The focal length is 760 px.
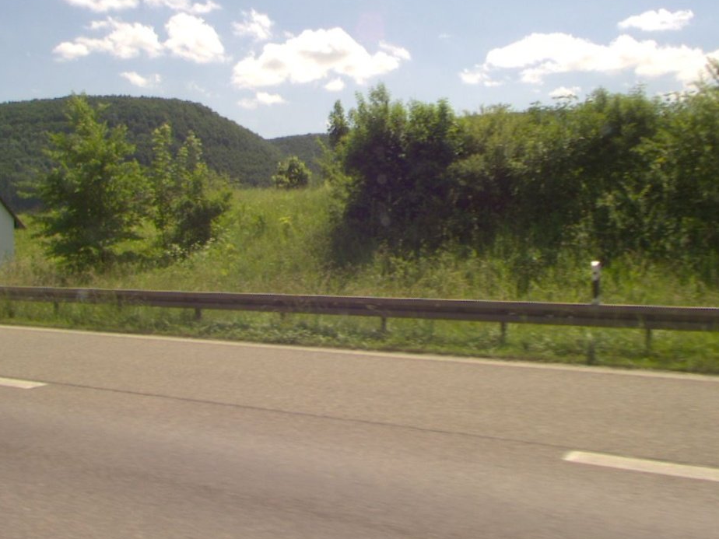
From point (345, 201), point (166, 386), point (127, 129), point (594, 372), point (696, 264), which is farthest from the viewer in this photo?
point (127, 129)

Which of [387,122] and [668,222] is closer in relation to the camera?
[668,222]

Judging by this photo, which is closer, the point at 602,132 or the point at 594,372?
the point at 594,372

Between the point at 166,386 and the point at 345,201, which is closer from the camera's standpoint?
the point at 166,386

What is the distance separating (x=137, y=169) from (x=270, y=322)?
39.5 ft

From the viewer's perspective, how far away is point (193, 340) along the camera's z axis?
13.3 meters

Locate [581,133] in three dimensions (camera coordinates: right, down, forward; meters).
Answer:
(4.80, -2.85, 16.82)

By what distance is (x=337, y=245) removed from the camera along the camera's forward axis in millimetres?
18744

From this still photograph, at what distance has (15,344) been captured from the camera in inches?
495

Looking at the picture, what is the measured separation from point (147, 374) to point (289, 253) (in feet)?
32.5

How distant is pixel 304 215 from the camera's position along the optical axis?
22.0 m

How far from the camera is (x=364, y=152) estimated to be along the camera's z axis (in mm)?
19071

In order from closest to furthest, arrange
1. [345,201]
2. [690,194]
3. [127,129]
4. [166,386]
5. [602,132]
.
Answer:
1. [166,386]
2. [690,194]
3. [602,132]
4. [345,201]
5. [127,129]

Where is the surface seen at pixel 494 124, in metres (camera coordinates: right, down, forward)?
(3.20, -3.32, 18.31)

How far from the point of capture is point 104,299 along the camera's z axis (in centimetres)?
1524

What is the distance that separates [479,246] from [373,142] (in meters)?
4.09

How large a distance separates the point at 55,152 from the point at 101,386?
17.0 metres

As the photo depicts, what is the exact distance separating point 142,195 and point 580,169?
45.5 ft

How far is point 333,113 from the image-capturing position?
3430 centimetres

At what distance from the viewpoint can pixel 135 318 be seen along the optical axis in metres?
14.8

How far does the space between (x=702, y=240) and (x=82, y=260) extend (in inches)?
730

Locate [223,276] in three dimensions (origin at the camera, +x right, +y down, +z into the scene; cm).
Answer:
(-306, 15, 1700)

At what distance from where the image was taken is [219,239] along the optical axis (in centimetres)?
2341
